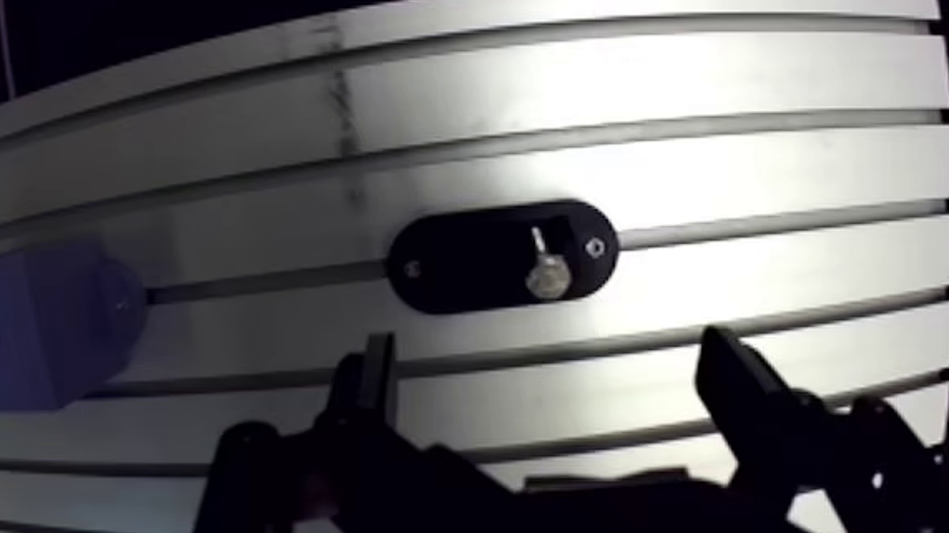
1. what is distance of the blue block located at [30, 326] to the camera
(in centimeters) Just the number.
24.3
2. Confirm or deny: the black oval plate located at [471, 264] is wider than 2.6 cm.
yes
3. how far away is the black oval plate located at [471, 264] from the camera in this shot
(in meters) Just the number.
0.275
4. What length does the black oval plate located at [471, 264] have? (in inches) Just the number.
4.2
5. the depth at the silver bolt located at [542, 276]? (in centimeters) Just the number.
24.0
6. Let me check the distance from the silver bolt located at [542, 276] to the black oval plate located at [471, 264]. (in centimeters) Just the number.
4.4
